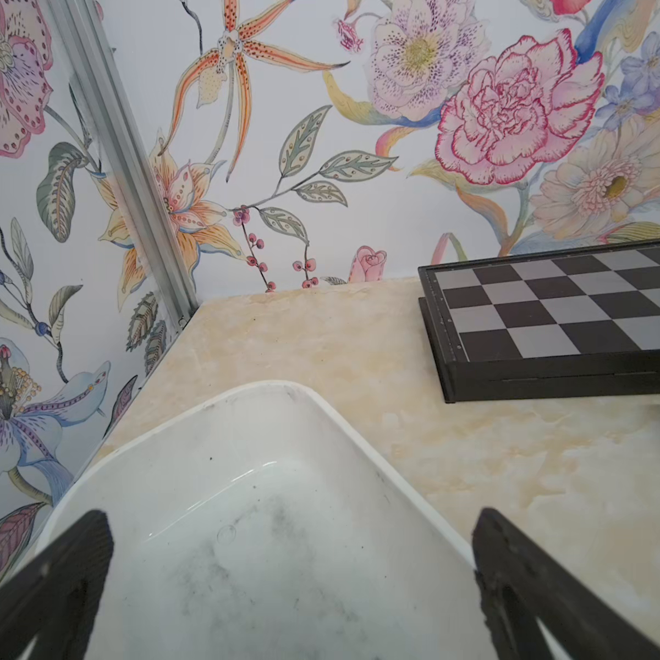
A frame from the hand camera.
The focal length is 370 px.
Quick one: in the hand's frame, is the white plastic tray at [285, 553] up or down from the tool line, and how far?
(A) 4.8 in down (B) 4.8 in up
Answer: A
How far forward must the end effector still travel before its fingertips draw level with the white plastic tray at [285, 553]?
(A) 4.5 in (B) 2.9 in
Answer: B
